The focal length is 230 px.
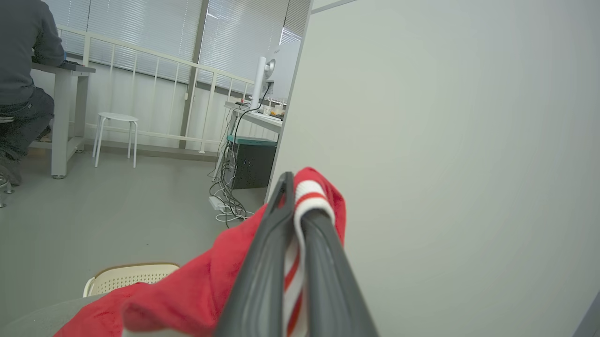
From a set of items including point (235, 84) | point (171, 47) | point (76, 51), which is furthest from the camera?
point (235, 84)

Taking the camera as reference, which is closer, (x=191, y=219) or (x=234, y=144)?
(x=191, y=219)

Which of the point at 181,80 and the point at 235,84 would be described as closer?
the point at 181,80

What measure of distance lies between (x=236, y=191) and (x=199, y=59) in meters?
1.41

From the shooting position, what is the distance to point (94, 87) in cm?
205.2

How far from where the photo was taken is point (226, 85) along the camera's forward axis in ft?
8.85

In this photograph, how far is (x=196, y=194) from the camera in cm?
207.2

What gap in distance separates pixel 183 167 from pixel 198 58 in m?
1.24

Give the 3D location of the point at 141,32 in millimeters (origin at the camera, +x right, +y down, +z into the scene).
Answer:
(-1452, -1241, 2065)

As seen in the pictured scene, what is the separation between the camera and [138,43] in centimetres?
208.1

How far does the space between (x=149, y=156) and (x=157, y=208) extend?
53.44 inches

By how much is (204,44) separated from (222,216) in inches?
69.12

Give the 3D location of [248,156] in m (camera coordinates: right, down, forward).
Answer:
(-0.518, -0.102, 2.350)

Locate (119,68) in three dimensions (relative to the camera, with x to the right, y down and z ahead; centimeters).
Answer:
(-170.6, -93.4, 212.9)

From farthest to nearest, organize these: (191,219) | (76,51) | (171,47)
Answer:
(171,47), (76,51), (191,219)

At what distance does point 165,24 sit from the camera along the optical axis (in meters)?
2.13

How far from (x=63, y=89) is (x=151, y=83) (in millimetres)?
1069

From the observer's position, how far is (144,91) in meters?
2.36

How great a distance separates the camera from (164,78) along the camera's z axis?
7.961ft

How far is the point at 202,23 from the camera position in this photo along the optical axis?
225.0cm

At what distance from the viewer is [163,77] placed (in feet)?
7.92

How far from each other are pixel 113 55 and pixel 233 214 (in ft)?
6.07
